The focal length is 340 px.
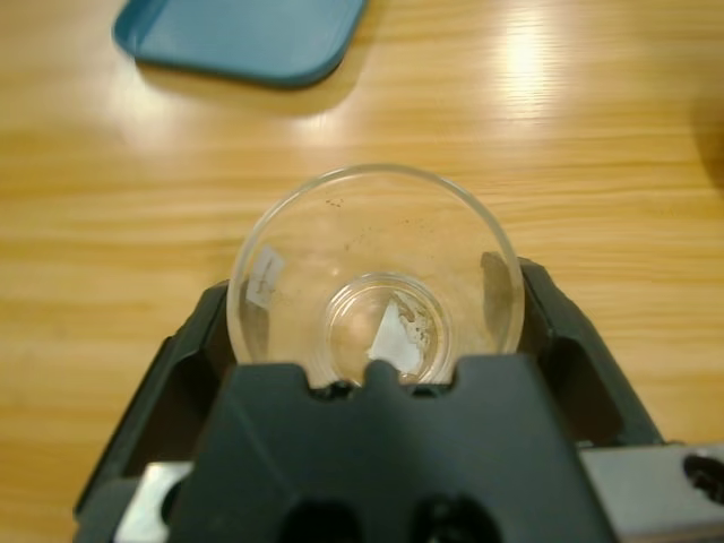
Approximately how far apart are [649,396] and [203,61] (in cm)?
30.5

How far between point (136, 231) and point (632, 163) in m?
0.277

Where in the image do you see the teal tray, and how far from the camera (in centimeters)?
(242, 33), 22.5 centimeters

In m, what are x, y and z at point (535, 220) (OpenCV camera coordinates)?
(0.086, -0.038, 0.173)

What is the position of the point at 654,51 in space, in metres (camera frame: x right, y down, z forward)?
(0.175, -0.148, 0.198)

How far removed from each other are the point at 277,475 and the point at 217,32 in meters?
0.289

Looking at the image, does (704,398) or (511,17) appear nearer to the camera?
(704,398)

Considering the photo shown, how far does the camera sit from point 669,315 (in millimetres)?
155

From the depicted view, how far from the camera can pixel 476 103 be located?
0.197 metres

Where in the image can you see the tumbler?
(377,278)

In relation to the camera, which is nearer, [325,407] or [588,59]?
[325,407]

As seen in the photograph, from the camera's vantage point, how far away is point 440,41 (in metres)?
0.213

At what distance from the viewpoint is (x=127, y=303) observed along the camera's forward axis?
0.181m

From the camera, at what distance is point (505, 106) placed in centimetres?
19.5

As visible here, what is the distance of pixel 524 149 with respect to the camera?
7.32 inches

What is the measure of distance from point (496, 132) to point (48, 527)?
30.7 centimetres

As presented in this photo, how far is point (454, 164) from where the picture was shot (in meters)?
0.187

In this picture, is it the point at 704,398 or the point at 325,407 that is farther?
the point at 704,398

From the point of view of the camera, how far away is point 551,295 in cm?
9.2
